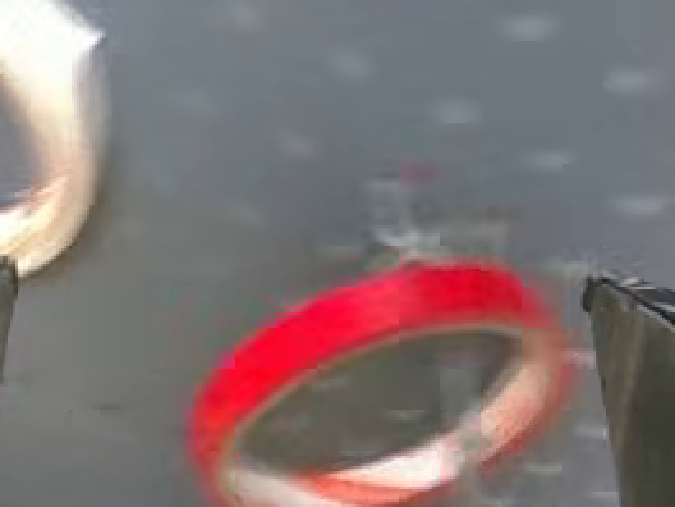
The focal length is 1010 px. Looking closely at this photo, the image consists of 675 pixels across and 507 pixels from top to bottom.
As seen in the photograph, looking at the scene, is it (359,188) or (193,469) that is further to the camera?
(193,469)

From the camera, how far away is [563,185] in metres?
0.24

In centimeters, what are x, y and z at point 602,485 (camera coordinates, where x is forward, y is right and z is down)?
(33.0, 8.2, 7.3)

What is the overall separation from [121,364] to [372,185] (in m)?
0.10

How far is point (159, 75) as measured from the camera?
0.22 meters

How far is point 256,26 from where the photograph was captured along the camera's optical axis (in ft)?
0.69

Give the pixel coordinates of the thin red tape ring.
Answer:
(379, 393)

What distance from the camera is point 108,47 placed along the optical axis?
0.21 meters

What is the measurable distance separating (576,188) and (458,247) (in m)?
0.03

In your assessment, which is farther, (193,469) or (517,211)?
(193,469)

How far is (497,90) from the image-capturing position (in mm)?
222

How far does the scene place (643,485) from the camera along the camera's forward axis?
11.5 cm

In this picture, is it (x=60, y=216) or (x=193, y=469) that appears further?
(x=193, y=469)

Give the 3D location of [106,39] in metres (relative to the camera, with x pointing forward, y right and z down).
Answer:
(0.213, -0.050, -0.046)

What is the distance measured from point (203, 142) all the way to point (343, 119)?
0.03 m

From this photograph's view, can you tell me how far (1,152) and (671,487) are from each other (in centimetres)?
16.8

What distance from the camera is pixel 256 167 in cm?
23.8

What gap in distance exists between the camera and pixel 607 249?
0.837 ft
